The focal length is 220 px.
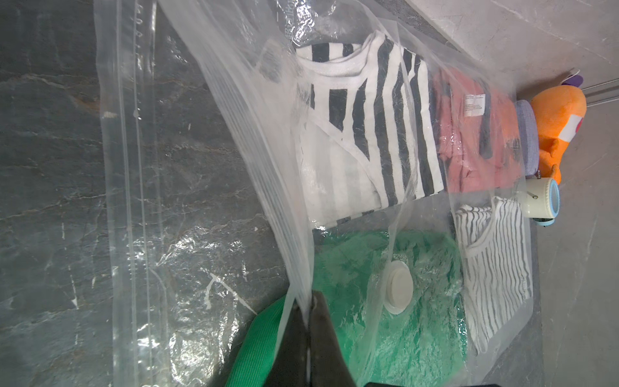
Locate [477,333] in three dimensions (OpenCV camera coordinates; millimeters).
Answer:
(271, 217, 346)

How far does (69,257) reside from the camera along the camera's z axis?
5.14 inches

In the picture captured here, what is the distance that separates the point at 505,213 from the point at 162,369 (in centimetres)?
58.1

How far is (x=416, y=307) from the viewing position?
0.26m

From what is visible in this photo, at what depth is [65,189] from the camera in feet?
0.43

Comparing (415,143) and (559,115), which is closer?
(415,143)

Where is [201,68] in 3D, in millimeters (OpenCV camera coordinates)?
(-86, -90, 174)

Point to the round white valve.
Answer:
(398,286)

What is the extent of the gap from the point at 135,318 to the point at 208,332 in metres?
0.05

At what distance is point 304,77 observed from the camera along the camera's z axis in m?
0.21

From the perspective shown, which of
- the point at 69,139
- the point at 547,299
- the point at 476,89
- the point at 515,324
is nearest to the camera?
the point at 69,139

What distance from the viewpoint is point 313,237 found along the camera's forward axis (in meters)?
0.20

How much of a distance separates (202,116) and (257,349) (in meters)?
0.17

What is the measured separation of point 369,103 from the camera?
25.5 cm

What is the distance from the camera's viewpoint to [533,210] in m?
0.47

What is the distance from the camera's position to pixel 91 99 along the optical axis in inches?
5.55

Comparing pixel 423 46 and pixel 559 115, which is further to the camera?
pixel 559 115

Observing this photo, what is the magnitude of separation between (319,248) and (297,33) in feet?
0.65
